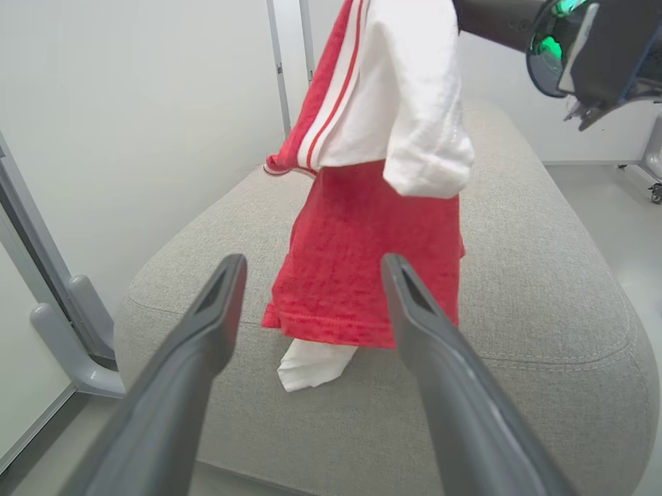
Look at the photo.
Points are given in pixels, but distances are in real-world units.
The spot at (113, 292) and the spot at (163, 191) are ten inches apart.
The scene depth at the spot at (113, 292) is twenty-eight inches.
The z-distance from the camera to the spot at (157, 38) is thirty inches.
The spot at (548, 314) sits eleven inches from the camera.
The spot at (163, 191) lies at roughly thirty-two inches from the camera.
